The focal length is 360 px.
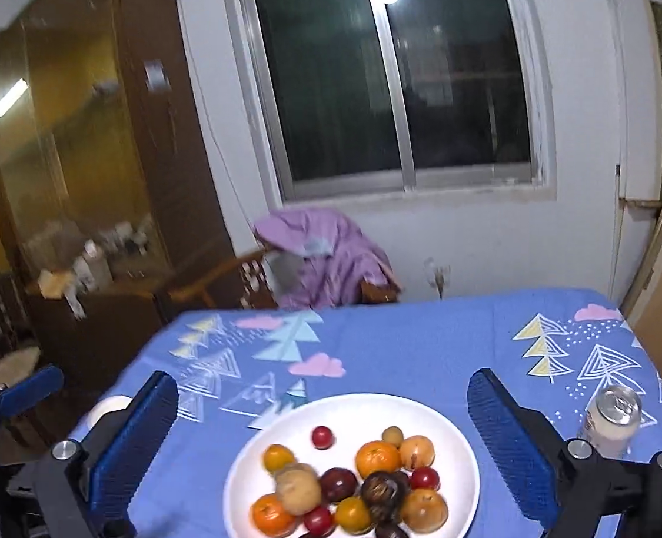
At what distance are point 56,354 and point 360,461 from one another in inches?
74.54

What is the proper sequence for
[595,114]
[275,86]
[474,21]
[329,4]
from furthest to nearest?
1. [275,86]
2. [329,4]
3. [474,21]
4. [595,114]

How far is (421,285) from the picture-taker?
4.901 ft

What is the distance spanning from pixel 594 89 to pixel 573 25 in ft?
0.830

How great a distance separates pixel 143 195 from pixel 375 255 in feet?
2.672

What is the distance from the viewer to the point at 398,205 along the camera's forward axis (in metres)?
1.383

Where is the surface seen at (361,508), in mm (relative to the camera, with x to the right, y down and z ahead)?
(29, 220, 280)

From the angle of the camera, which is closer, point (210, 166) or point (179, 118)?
point (179, 118)

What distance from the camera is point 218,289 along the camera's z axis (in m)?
1.287

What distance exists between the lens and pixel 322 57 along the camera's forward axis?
1.316m

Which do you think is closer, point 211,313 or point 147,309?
point 211,313

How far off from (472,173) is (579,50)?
689mm

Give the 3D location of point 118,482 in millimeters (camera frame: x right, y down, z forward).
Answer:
(-52, 53, 67)

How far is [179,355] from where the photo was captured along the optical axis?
626mm

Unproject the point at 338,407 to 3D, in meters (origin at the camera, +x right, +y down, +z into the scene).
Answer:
(0.010, 0.170, 0.425)

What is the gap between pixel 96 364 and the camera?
1.386 meters

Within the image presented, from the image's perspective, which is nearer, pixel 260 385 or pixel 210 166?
pixel 260 385

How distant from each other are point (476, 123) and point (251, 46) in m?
0.989

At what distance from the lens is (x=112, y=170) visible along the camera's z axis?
1.166m

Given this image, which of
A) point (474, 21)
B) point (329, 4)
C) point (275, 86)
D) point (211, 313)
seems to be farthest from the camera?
point (275, 86)

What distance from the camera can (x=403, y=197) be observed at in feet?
4.510

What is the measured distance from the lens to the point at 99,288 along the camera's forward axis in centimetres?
123.3

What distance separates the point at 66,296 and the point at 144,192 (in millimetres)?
631
